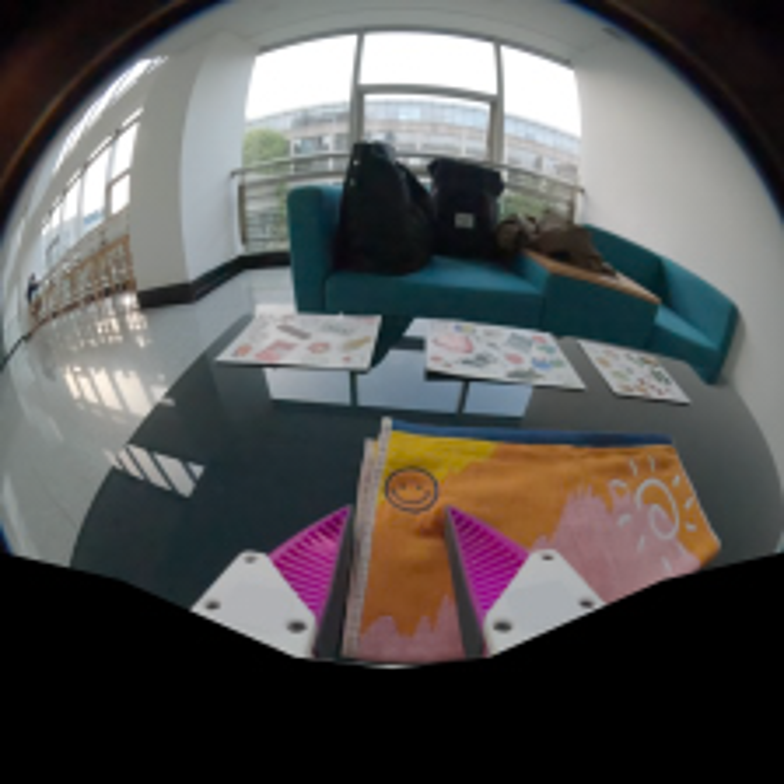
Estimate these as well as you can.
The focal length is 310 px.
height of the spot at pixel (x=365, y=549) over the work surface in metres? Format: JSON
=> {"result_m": 0.015}
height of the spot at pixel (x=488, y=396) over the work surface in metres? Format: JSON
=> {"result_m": 0.000}
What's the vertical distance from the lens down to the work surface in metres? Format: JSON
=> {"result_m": 0.196}
